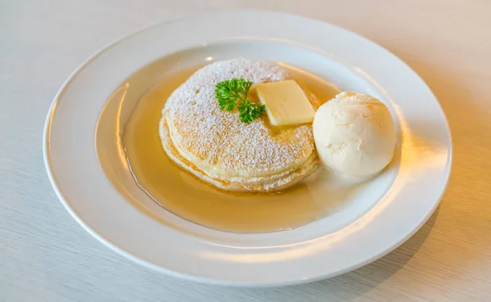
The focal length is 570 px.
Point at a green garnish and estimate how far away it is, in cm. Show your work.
Pixel: (239, 96)
Edge pixels: (218, 83), (259, 117)
Apparent size = sqrt((259 - 218)**2 + (117 - 83)**2) = 53 px
True size ~ 3.6 cm
Distance = focal length * true size / apparent size = 570 * 3.6 / 53 = 38.7 cm
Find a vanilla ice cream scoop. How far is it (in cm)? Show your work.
Pixel: (354, 134)
Edge pixels: (327, 101), (383, 168)
Apparent size = sqrt((383 - 327)**2 + (168 - 101)**2) = 87 px
True size ~ 5.4 cm
Distance = focal length * true size / apparent size = 570 * 5.4 / 87 = 35.4 cm
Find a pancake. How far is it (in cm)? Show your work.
Pixel: (234, 137)
Edge pixels: (167, 100), (313, 170)
Apparent size = sqrt((313 - 167)**2 + (170 - 100)**2) = 162 px
True size ~ 10.7 cm
Distance = focal length * true size / apparent size = 570 * 10.7 / 162 = 37.6 cm
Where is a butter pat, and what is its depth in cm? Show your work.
Pixel: (286, 103)
Edge pixels: (257, 85), (313, 119)
Apparent size = sqrt((313 - 257)**2 + (119 - 85)**2) = 66 px
True size ~ 4.5 cm
Distance = focal length * true size / apparent size = 570 * 4.5 / 66 = 38.9 cm
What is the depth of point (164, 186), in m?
0.37
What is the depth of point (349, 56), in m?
0.43
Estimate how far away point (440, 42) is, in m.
0.49
